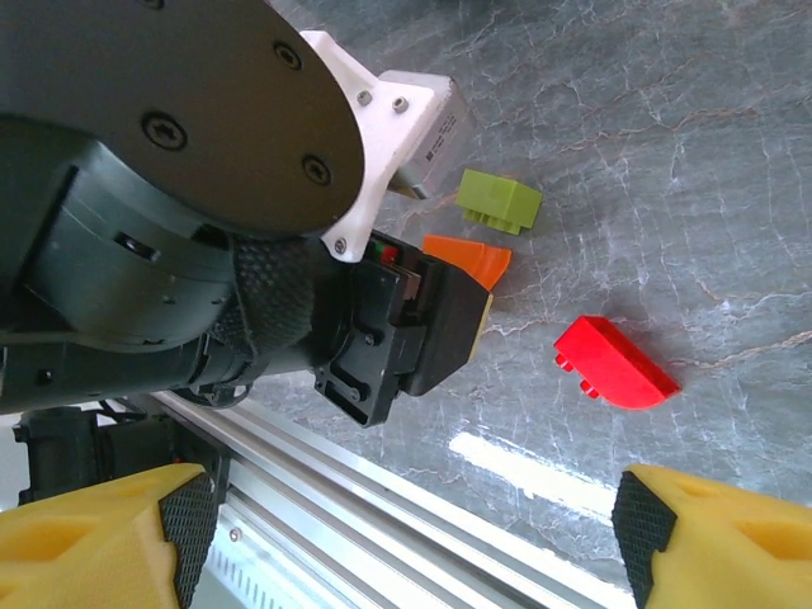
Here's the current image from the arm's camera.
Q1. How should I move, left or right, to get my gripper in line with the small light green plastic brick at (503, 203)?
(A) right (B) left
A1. A

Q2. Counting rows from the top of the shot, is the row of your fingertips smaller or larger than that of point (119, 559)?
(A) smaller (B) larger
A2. A

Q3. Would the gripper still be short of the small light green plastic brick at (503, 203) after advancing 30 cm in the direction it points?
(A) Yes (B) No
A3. B

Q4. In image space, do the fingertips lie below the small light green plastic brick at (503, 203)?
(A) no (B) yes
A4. B

